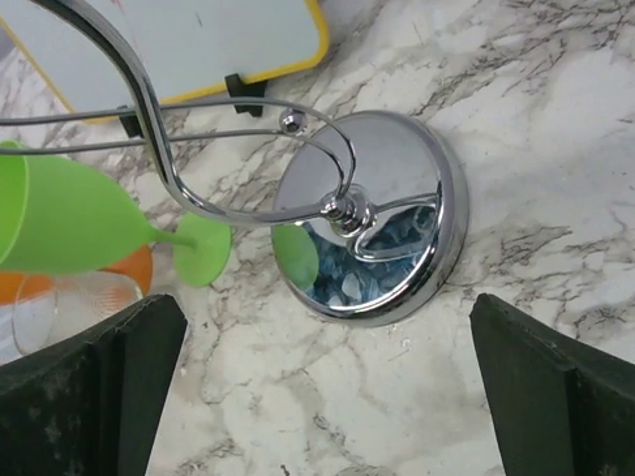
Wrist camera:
Measured from the camera, the spot at column 305, row 257 is thirty-five centimetres away.
From the lens, the spot at column 131, row 321 is about twelve centimetres away.
The photo places the spot at column 103, row 412 at a depth of eleven centimetres.
The depth of the spot at column 597, row 457 is seven centimetres.
Given the spot at column 339, row 348 and the spot at column 202, row 224, the farther one from the lens is the spot at column 202, row 224.
The direct distance between the spot at column 597, row 457 and the spot at column 324, row 305 works out to twenty-seven centimetres.
The range from the camera to the spot at column 324, row 305 is thirty-four centimetres.
The 3D distance between the spot at column 103, row 412 and the spot at column 131, row 321 comes to two centimetres.
